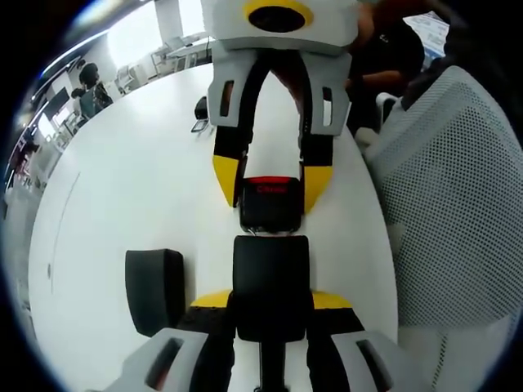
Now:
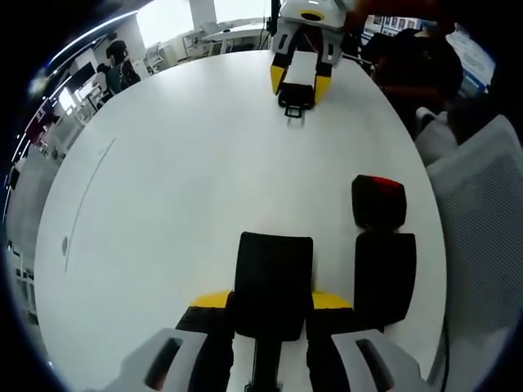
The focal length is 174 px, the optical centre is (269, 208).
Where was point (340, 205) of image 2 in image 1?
[233, 210]
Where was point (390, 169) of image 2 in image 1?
hidden
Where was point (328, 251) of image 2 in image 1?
[216, 257]
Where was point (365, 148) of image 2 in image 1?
[276, 144]
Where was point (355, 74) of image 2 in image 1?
hidden
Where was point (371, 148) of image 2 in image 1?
[284, 142]
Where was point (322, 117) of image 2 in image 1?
hidden
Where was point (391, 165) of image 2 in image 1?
hidden
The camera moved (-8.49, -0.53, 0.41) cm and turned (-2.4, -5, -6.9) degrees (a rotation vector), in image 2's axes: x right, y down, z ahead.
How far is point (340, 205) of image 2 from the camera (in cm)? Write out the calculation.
Match in image 1: (233, 210)
Lens distortion: small
Without the rotation = (233, 210) rotated by (2.4, 5, 6.9) degrees = (249, 199)
Disparity in x = 249 - 340 = -91 px
Pixels from centre = 249 - 269 = -20 px
Depth = (focal length × move right - pixels from centre × move ahead) / disparity = (174 × (-8.49) - (-20) × 0.41) / (-91) = (-1477.26 - (-8.2)) / (-91) = -1469.06 / (-91) = 16.1 cm
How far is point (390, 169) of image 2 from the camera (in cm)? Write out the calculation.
Match in image 1: hidden, so can't triangulate
Depth ≈ 16.8 cm
